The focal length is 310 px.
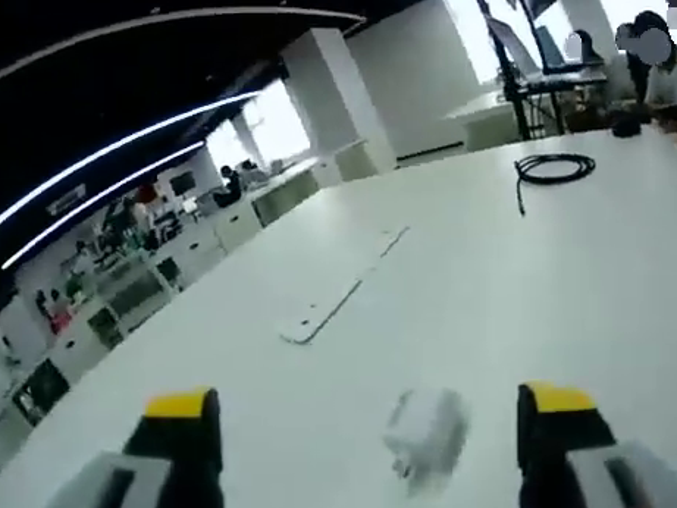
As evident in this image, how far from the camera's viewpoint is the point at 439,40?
3.94 meters

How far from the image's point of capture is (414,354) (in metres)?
0.26

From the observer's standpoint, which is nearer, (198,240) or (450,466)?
(450,466)

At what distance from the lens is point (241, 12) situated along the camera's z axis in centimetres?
248.0

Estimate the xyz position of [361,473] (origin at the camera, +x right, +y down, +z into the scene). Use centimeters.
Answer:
(1.3, 15.3, 17.6)

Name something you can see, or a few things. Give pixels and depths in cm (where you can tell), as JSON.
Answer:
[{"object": "flat white strip", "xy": [335, 304], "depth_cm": 40.2}, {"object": "coiled black Type-C cable", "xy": [551, 172]}, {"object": "white charger adapter", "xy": [425, 432], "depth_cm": 15.4}, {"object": "white table", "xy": [621, 279], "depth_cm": 19.5}]

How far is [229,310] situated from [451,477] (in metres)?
0.48

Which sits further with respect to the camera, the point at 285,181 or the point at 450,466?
the point at 285,181

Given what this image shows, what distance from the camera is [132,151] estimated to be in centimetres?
478.3

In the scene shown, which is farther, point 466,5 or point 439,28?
point 439,28

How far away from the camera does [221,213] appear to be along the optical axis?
9.088 ft

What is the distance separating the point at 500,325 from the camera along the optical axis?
0.790 feet

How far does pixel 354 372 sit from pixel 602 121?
7.650 feet

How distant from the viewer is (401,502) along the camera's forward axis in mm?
144

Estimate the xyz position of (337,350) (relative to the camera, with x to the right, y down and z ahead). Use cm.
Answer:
(-0.3, 10.2, 31.8)

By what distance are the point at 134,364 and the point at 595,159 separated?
3.312ft

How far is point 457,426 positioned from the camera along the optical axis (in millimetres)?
179

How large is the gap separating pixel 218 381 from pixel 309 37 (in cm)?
499.1
